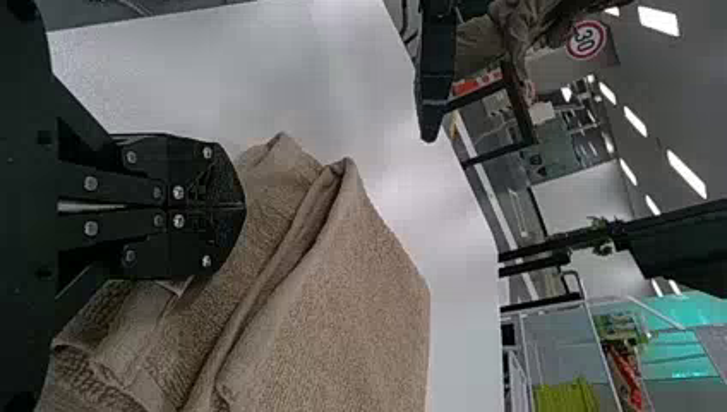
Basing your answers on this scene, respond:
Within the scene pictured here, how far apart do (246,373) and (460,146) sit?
15.769 feet

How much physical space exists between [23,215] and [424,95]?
9.88 inches

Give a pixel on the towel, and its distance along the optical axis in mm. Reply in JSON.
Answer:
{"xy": [343, 301], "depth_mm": 216}

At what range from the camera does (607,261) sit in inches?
361.67

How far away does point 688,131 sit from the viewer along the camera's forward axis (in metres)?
5.01

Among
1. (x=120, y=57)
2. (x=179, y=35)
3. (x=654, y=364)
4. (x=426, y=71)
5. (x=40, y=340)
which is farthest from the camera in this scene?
(x=654, y=364)

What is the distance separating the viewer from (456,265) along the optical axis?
545mm

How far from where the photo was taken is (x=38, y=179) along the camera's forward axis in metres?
0.10

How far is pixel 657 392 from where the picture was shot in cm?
179.4

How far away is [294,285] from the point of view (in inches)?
7.32

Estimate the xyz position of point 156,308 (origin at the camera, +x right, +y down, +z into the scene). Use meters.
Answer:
(-0.085, 0.042, 0.148)

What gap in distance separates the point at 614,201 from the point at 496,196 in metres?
4.67

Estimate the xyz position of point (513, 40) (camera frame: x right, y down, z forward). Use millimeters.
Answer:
(653, -742, 1675)

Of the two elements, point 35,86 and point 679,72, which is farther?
point 679,72

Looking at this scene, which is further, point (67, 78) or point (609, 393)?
point (609, 393)

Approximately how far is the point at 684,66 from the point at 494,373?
18.906ft

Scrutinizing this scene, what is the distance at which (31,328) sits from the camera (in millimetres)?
95

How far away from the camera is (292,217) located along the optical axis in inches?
8.40
